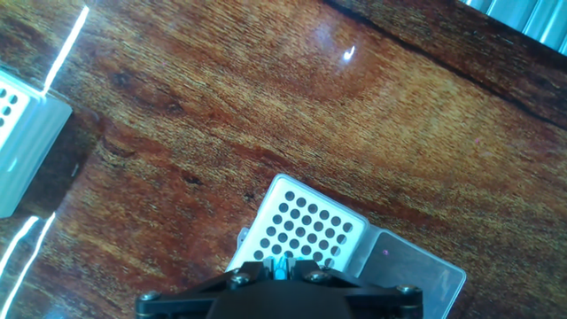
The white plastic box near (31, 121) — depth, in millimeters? 335 millimetres
